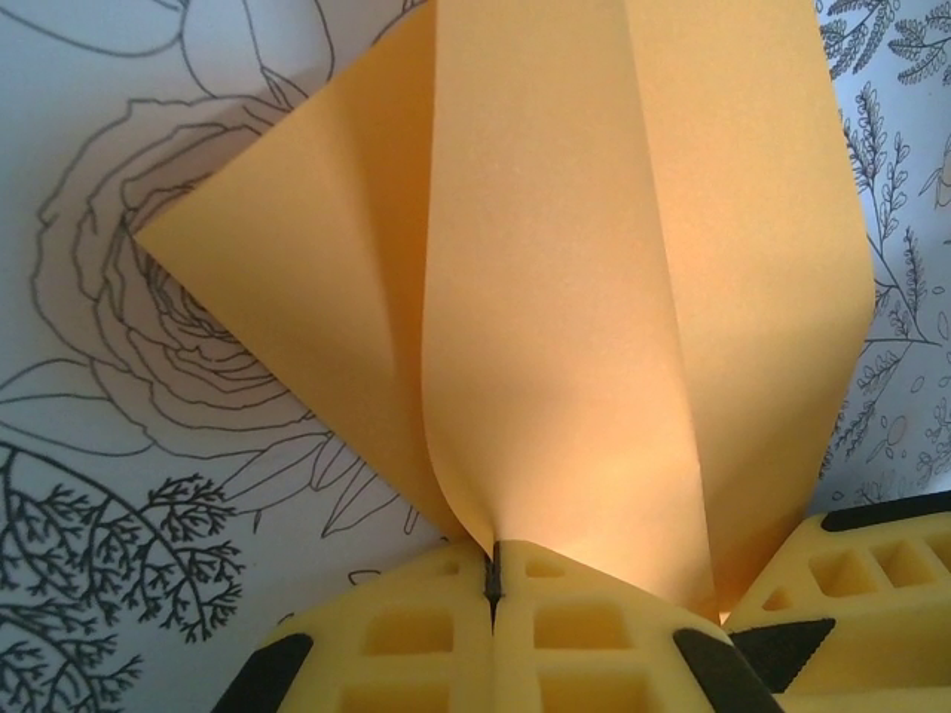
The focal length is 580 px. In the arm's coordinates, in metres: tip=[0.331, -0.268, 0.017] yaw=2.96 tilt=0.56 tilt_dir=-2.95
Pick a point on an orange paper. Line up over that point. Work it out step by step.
Orange paper: pixel (550, 259)
Spot straight below the gripper: (486, 564)
Offset right in the image ≈ 0.007 m
Offset up in the image ≈ 0.050 m
Image right, in the arm's axes = (cos(yaw), sin(yaw)) = (cos(2.96), sin(2.96)) = (-0.984, 0.181)
Image up, in the arm's axes = (-sin(yaw), cos(yaw)) = (-0.181, -0.984)
Move = offset right × image right + offset up × image up = 0.007 × (-0.984, 0.181) + 0.050 × (-0.181, -0.984) = (-0.016, -0.048) m
Target = tip + move = (0.331, -0.268) + (-0.016, -0.048) = (0.315, -0.316) m
Length of the move = √((-0.016)² + (-0.048)²) = 0.051 m
Lined up before the move (within 0.02 m)? 0.051 ≥ 0.02, so no
